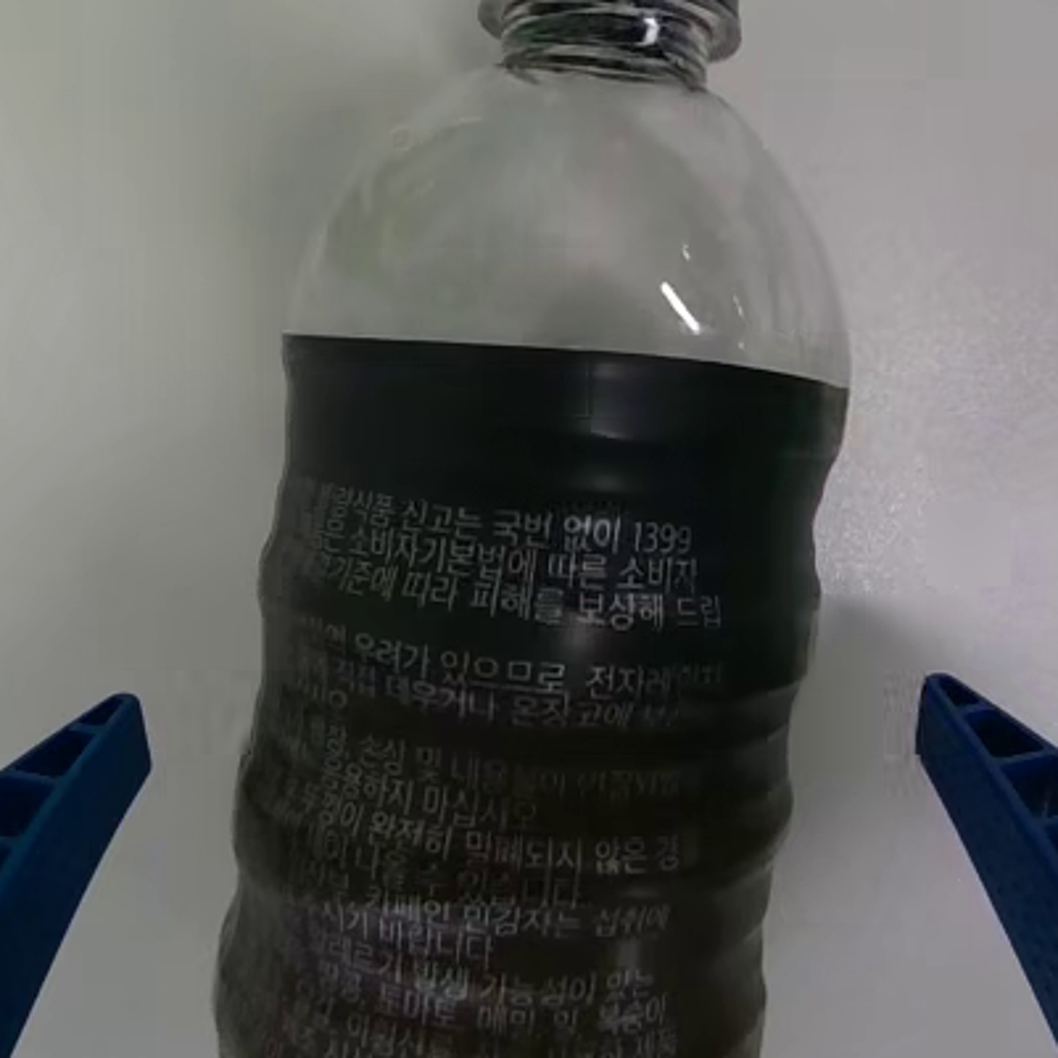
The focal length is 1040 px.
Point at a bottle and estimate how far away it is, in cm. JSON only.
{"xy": [539, 594], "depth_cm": 10.0}
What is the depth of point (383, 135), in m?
0.167
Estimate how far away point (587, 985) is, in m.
0.103
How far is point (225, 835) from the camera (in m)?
0.171
